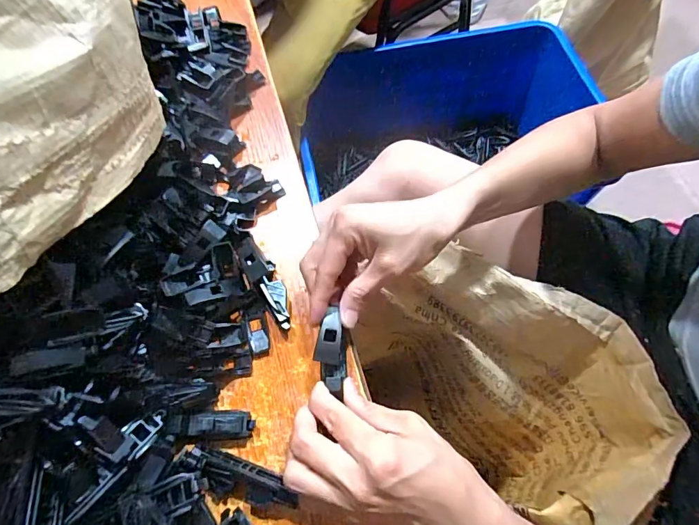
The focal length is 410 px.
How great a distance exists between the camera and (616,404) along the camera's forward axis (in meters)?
0.412

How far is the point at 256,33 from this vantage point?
17.79 inches

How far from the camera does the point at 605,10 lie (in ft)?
2.906

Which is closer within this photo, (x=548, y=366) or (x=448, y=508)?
(x=448, y=508)

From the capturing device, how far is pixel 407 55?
891mm

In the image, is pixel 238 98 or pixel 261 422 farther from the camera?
pixel 238 98

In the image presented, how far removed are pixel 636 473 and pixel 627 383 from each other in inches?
3.58

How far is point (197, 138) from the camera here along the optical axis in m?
0.378

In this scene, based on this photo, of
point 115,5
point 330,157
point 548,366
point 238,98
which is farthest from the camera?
point 330,157

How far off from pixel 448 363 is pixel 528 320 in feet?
0.342

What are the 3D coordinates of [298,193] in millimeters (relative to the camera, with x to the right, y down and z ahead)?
(-48, -63, 375)

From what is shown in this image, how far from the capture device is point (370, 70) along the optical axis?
0.896m

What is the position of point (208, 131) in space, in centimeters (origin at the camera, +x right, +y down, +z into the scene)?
(-13.2, -12.2, 38.1)

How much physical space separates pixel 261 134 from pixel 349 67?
562 millimetres

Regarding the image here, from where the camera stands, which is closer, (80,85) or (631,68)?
(80,85)

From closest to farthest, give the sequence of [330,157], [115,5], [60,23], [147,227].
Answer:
[60,23] < [115,5] < [147,227] < [330,157]

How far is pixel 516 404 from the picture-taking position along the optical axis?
45.4 centimetres

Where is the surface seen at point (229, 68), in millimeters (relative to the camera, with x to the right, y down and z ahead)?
(-120, -194, 409)

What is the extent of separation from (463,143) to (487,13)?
0.615m

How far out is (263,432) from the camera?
11.27 inches

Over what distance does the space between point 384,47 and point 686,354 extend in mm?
778

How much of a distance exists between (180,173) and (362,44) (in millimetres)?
717

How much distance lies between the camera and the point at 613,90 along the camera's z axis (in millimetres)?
1075
